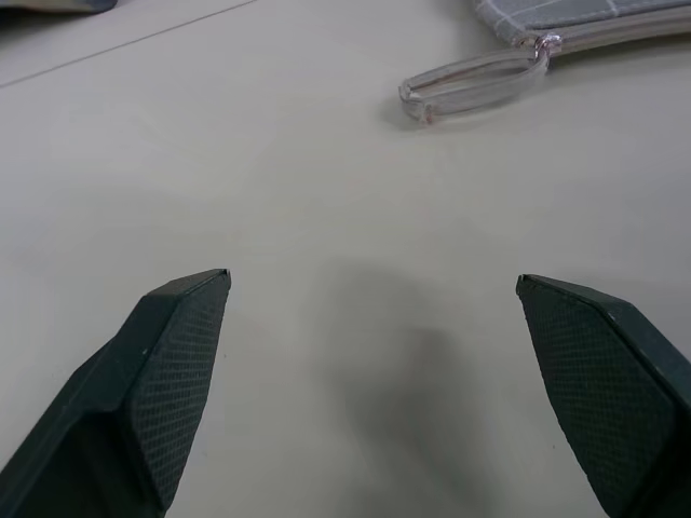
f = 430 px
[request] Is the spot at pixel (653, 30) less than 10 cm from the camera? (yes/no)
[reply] No.
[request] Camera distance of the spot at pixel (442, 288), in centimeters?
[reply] Around 12 cm.
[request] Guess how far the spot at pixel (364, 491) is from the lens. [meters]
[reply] It's 0.09 m away.
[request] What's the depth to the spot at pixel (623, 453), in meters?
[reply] Approximately 0.06 m.
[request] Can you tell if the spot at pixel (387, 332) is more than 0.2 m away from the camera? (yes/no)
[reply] No.
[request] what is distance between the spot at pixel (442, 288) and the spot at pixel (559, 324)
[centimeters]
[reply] ~4 cm
